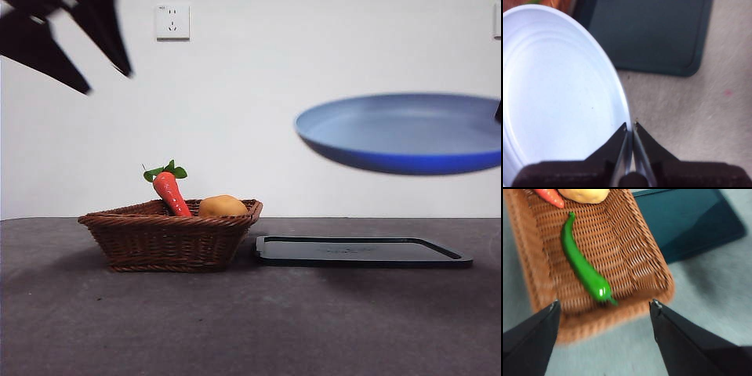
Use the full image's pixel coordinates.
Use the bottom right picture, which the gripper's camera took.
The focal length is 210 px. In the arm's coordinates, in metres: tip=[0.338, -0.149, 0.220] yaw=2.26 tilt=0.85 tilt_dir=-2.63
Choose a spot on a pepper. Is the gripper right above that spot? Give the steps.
Pepper: pixel (584, 268)
Spot straight below the gripper: (583, 338)
Offset right in the picture ≈ -0.002 m
Offset up in the picture ≈ 0.099 m
Picture right, in the arm's axes = (cos(yaw), sin(yaw)) = (cos(2.26), sin(2.26)) = (-0.636, 0.772)
Picture up, in the arm's axes = (-sin(yaw), cos(yaw)) = (-0.772, -0.636)
Move = offset right × picture right + offset up × picture up = -0.002 × (-0.636, 0.772) + 0.099 × (-0.772, -0.636) = (-0.075, -0.065) m
Goal = tip + move = (0.338, -0.149) + (-0.075, -0.065) = (0.263, -0.214) m
Distance to move = √((-0.075)² + (-0.065)²) = 0.099 m
Lined up (within 0.02 m)? 0.099 ≥ 0.02, so no
